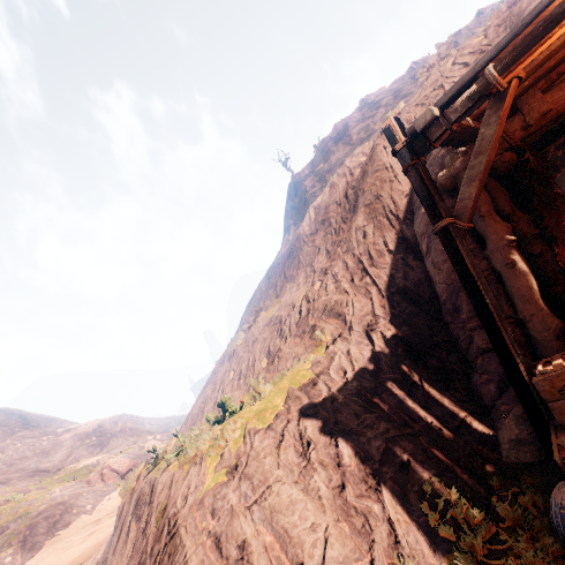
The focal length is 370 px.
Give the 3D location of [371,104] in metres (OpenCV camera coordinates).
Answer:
(8.78, -17.19, 35.82)

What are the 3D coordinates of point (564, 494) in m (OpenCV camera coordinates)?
(2.65, 1.98, 3.25)

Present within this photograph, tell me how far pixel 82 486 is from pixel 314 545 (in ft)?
133

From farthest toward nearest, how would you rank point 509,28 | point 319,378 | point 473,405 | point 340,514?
1. point 509,28
2. point 319,378
3. point 473,405
4. point 340,514

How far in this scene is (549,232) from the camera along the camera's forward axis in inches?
298

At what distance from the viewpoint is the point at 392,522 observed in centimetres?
409

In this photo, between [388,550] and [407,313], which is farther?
[407,313]

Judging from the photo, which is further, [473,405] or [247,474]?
[473,405]

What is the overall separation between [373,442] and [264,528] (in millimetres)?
1798

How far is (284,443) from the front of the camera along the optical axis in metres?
5.31

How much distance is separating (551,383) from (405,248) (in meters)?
4.57

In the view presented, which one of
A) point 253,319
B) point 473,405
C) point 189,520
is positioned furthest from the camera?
point 253,319

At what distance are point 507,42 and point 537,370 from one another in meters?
3.75

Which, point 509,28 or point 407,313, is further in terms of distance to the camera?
point 509,28

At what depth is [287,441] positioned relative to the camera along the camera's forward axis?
5.33 m

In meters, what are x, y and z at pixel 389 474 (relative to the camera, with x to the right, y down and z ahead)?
(1.38, 2.47, 4.59)

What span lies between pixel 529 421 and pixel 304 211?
34919 mm

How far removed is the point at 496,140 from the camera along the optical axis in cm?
426

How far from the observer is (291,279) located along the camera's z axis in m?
13.6

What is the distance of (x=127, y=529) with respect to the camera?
10.3 meters

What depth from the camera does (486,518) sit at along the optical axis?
3.98 meters

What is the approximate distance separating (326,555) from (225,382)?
334 inches

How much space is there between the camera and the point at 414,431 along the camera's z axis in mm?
5149
